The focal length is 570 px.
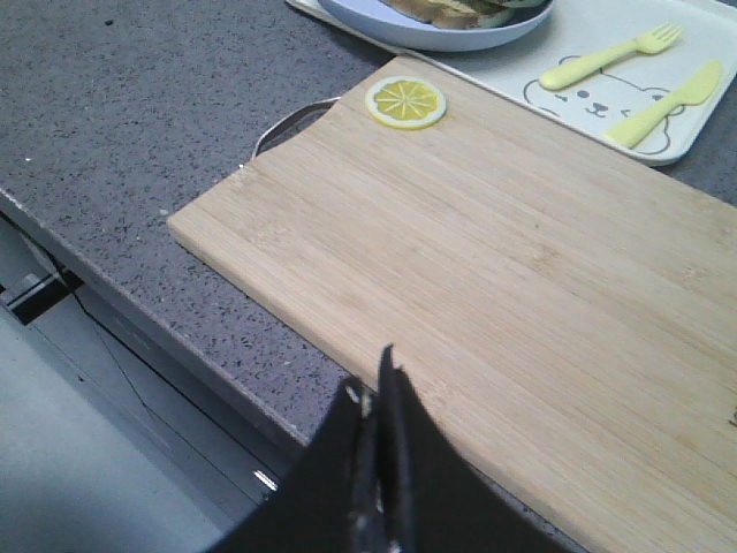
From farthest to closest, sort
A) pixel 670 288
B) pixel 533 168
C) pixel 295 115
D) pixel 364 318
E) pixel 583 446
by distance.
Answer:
pixel 295 115
pixel 533 168
pixel 670 288
pixel 364 318
pixel 583 446

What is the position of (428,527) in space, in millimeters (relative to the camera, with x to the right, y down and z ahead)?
(7, 30, 65)

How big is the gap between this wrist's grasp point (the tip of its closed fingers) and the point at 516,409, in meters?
0.17

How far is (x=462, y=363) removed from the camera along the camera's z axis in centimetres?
28.5

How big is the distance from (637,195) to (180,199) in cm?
29.3

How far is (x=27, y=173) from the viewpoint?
14.76 inches

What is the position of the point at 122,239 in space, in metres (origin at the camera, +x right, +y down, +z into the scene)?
(-0.147, -0.015, 0.345)

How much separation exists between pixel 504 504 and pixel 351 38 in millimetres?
477

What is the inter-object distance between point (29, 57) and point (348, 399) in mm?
479

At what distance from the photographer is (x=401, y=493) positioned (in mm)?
73

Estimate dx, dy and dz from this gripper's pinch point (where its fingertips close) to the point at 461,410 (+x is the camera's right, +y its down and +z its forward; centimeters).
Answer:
(4.3, 3.8, 15.4)

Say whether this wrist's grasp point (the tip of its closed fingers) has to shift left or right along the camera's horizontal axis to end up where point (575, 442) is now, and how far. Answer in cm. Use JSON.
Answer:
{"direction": "right", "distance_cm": 9.4}

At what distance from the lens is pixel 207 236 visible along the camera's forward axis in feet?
1.08

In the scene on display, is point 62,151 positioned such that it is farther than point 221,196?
Yes

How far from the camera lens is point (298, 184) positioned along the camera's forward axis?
1.170 ft

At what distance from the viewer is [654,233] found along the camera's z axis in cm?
34.5

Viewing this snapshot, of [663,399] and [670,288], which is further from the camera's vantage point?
[670,288]

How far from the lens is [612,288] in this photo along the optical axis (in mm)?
317

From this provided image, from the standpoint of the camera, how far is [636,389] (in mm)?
280

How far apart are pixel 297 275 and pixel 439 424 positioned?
11.1 cm

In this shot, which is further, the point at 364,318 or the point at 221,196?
the point at 221,196

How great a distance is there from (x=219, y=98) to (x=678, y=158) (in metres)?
0.34

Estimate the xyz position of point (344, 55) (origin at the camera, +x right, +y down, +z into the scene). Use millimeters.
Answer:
(-17, -173, 475)

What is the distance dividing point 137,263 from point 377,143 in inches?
6.72

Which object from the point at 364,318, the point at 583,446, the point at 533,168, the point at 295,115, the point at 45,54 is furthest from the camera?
the point at 45,54

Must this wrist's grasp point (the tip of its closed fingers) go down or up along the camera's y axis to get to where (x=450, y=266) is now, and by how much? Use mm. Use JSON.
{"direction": "up", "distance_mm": 30}

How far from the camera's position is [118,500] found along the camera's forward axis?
1085 mm
